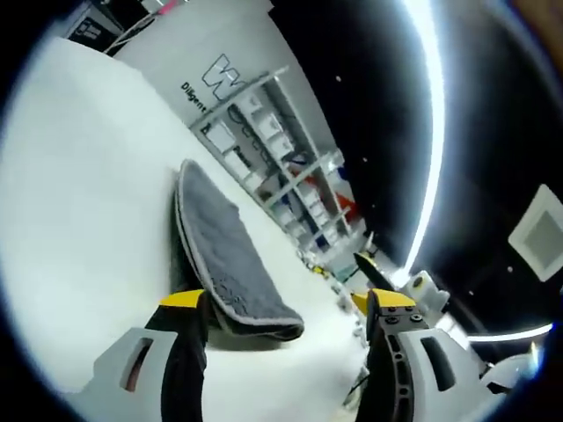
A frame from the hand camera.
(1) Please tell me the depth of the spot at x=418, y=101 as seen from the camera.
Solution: approx. 1626 mm
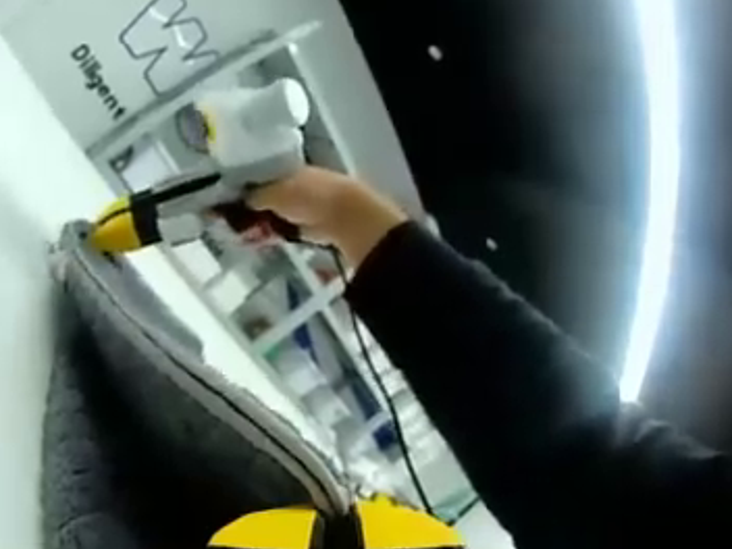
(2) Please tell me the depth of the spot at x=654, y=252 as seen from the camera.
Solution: approx. 1920 mm
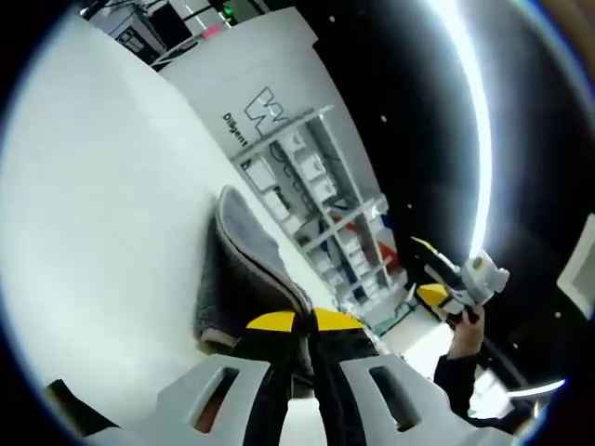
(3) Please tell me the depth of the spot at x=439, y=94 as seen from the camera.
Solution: approx. 1545 mm
